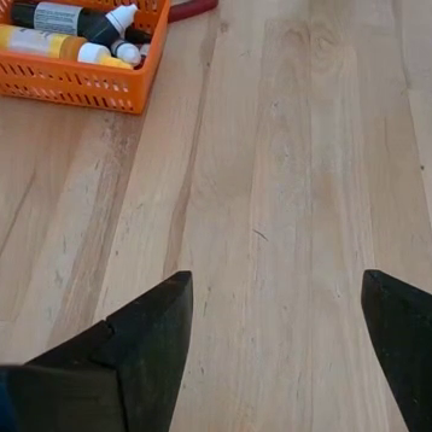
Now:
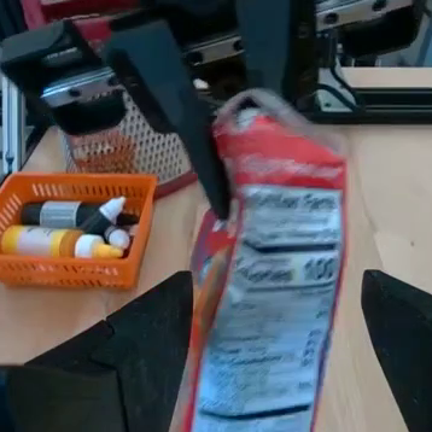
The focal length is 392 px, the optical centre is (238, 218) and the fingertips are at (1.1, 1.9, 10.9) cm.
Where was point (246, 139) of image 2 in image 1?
out of view
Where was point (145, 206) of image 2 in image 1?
[159, 21]
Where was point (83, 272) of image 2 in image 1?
[87, 85]
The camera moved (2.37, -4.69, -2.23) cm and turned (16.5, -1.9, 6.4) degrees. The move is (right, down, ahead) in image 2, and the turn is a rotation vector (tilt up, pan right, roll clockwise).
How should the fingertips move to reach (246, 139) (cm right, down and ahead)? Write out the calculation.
In image 1: out of view, so can't triangulate
Estimated depth ≈ 9.7 cm
Right of the camera = (x − centre x) × depth / focal length = (246 − 238) × 9.7 / 392 = 0.2 cm
Down from the camera = (y − centre y) × depth / focal length = (139 − 218) × 9.7 / 392 = -2.0 cm
From the fingertips = (right, down, depth) − fingertips = (0.2, -2.0, 9.7) − (1.1, 1.9, 10.9) = (-0.9, -3.9, -1.2) cm
Between the fingers? no
